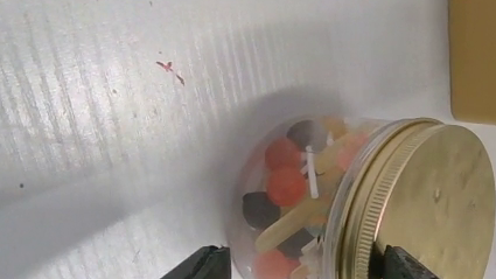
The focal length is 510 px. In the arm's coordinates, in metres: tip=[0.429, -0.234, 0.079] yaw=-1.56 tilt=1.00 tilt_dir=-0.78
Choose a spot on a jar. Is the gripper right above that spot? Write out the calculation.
Jar: pixel (356, 185)
Spot straight below the gripper: (201, 222)
Gap right in the picture ≈ 0.016 m
Gap up in the picture ≈ 0.021 m
Picture right, in the arm's axes = (cos(yaw), sin(yaw)) = (cos(-1.56), sin(-1.56)) = (0.011, -1.000)
Picture up, in the arm's axes = (-sin(yaw), cos(yaw)) = (1.000, 0.011)
Move = gap right * picture right + gap up * picture up = 0.016 * (0.011, -1.000) + 0.021 * (1.000, 0.011) = (0.021, -0.016) m
New position = tip + move = (0.429, -0.234) + (0.021, -0.016) = (0.450, -0.250) m
Distance to move = sqrt(0.021^2 + (-0.016)^2) = 0.026 m
Lined up (within 0.02 m)? 0.026 >= 0.02, so no
